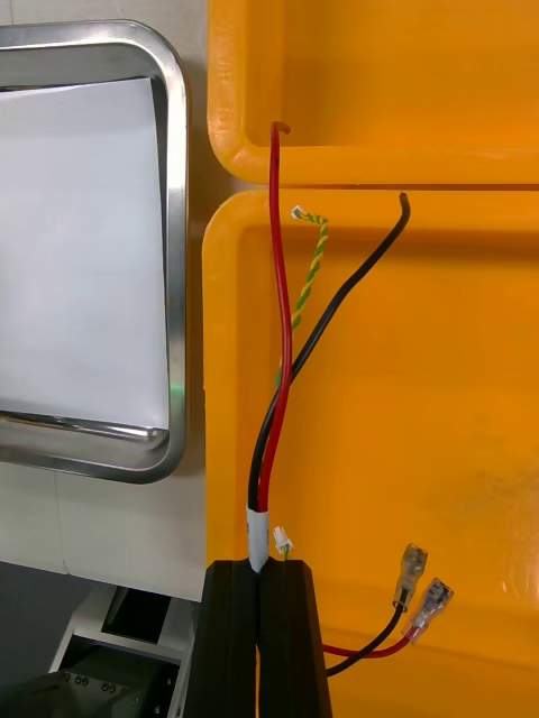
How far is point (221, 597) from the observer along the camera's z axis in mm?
92

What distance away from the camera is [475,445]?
0.262 metres

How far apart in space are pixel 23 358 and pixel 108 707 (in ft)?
1.290

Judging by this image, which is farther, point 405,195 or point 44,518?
point 44,518

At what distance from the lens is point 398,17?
0.718ft

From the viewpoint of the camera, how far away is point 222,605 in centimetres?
9.0

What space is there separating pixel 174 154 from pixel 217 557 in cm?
21.5

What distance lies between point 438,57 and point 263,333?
166 millimetres

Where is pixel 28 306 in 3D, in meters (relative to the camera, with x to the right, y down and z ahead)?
(-0.158, -0.035, 0.300)

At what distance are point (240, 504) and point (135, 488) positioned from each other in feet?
0.393

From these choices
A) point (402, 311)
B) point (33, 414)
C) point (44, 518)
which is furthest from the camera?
point (44, 518)

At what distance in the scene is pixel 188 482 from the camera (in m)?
0.313

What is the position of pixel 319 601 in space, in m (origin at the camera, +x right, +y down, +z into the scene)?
(0.042, 0.171, 0.309)

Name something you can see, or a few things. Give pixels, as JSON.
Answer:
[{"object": "thin yellow-green cable", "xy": [312, 268]}]

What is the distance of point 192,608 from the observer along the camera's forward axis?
2.022ft

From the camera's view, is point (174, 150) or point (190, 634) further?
point (190, 634)

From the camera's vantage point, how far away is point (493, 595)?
0.281 metres

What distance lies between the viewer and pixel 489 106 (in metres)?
0.220
